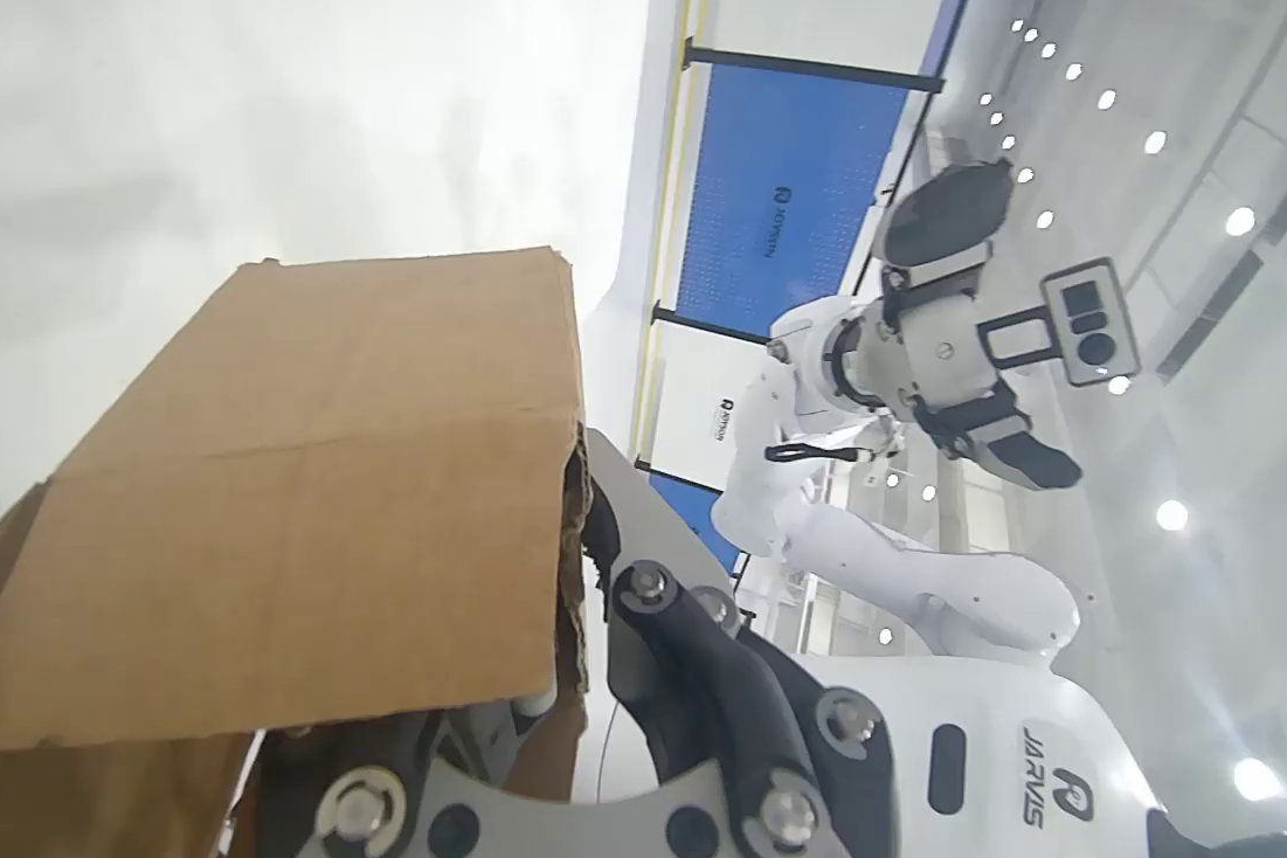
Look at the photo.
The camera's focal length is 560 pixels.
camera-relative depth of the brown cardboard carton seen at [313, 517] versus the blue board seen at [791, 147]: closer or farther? closer
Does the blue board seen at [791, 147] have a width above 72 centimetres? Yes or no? Yes
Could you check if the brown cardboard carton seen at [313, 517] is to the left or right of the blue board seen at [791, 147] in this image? left
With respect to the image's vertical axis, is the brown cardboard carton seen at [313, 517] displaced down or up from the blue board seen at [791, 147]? down
